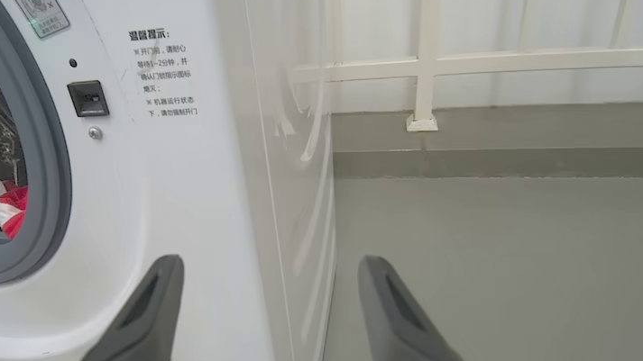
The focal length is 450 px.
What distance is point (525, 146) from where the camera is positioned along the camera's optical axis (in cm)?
109.9

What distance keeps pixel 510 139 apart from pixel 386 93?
34.5cm

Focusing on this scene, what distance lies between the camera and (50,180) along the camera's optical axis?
0.296 metres

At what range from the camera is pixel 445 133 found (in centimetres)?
121.2

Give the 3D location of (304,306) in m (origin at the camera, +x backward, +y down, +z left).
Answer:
(-0.468, 0.137, 0.019)

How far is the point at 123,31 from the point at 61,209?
162 millimetres

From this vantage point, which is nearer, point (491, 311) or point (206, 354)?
point (206, 354)

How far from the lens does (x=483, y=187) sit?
109.2 cm

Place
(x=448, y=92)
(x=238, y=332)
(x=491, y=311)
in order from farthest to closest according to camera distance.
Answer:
(x=448, y=92), (x=491, y=311), (x=238, y=332)

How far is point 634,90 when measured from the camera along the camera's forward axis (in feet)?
4.094

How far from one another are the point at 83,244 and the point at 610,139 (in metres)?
1.139

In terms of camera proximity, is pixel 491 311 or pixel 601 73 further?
pixel 601 73

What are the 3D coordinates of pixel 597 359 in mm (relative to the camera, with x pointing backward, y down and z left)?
(-636, 249, -380)

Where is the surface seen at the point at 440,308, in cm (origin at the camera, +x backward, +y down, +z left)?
(-74.4, 21.3, -19.4)

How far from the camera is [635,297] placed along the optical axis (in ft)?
2.431

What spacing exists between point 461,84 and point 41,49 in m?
1.181

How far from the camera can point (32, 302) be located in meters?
0.368

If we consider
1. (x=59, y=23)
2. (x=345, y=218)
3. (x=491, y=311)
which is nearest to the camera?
(x=59, y=23)

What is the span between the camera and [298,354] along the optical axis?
1.418 ft

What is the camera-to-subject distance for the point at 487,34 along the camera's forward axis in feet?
3.815

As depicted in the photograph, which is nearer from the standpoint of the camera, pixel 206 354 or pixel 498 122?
pixel 206 354

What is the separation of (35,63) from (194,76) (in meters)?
0.115

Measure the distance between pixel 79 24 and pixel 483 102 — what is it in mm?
1212
